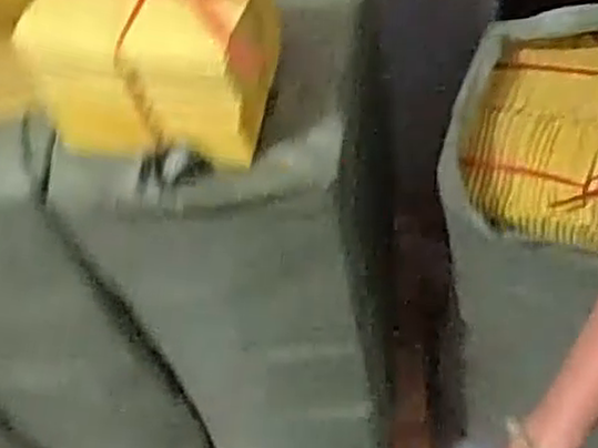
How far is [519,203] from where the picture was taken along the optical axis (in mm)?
760

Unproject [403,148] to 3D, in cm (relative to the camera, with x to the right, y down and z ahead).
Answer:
(13.6, -10.1, 108.4)

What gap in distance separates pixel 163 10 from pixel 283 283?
0.324 metres

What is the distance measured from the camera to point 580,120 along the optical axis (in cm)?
79.6

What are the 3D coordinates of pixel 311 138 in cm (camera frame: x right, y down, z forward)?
(1.0, -7.1, 68.1)

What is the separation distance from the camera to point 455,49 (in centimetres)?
111.7

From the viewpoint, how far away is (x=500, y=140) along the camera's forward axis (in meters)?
0.799

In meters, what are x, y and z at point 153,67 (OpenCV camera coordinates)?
(-0.101, -0.111, 0.583)

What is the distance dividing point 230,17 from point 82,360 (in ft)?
1.576

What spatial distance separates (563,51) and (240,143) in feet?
1.235

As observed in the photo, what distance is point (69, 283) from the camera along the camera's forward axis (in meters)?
0.811

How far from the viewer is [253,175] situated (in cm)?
65.8

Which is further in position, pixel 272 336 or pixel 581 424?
pixel 272 336

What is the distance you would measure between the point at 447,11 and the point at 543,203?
16.92 inches

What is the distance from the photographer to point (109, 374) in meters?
0.944

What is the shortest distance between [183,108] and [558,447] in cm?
34.5

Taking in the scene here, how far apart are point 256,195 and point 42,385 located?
435 mm

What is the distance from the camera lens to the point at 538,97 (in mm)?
816

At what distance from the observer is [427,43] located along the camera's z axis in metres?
1.088

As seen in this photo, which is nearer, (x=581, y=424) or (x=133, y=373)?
(x=581, y=424)
